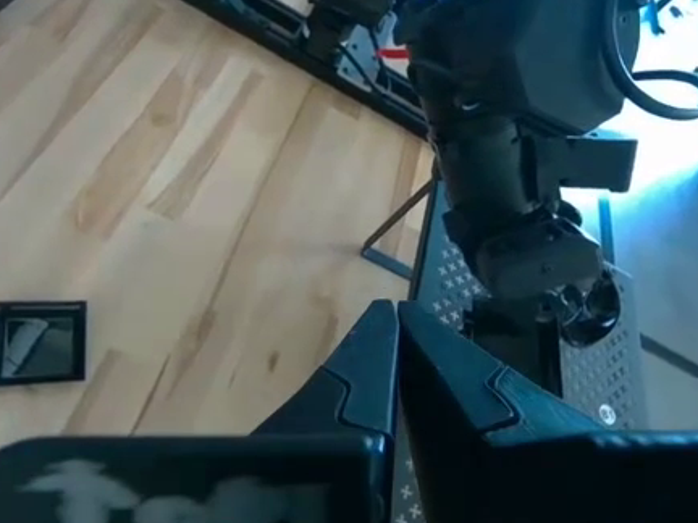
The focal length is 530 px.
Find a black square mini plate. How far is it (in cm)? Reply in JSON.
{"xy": [39, 330], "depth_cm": 38.6}
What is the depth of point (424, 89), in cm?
29.4
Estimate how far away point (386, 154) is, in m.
0.663
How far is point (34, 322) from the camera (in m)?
0.387
